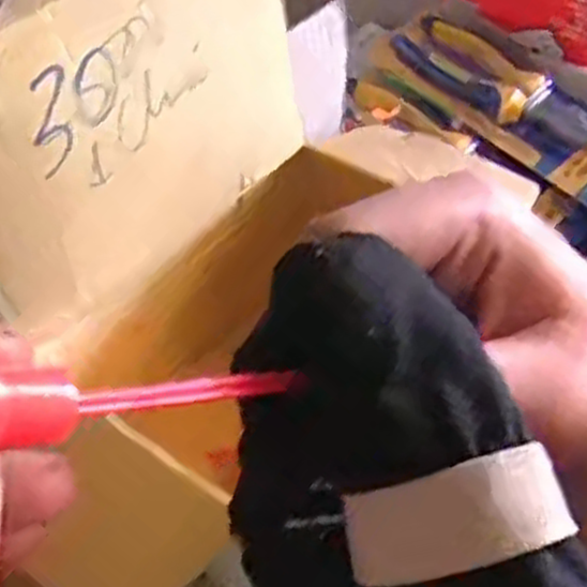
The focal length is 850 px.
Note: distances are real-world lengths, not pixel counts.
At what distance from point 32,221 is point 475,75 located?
344 mm

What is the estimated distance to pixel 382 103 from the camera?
58.6cm

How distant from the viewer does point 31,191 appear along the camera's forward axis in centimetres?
34.9

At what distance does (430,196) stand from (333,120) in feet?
0.98

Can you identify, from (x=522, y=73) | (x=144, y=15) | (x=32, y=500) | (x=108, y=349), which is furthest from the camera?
(x=522, y=73)

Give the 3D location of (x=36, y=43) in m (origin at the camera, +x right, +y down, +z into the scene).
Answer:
(-0.093, -0.092, 0.320)

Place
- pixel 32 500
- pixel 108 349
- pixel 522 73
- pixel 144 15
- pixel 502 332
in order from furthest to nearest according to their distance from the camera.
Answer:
1. pixel 522 73
2. pixel 108 349
3. pixel 144 15
4. pixel 502 332
5. pixel 32 500

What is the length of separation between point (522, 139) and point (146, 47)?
0.30 metres

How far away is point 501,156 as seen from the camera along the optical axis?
22.09 inches

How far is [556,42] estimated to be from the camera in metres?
0.59

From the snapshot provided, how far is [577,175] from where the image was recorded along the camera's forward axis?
548 mm

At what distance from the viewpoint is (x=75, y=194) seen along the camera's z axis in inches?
14.31

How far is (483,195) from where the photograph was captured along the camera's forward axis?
21.8cm

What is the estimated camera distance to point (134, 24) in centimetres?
34.9

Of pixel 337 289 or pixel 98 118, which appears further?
pixel 98 118

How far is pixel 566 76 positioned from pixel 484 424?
18.81 inches

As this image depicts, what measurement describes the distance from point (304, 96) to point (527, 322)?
290mm

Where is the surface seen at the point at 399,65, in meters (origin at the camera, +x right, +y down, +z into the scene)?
(0.076, -0.161, 0.594)

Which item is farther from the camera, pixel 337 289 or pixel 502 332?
pixel 502 332

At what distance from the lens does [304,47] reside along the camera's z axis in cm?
45.8

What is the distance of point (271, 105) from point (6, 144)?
16.4cm

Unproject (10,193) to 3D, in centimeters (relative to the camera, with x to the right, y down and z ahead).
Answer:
(-11.0, -3.9, 34.4)

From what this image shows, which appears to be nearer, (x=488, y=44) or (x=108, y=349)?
(x=108, y=349)
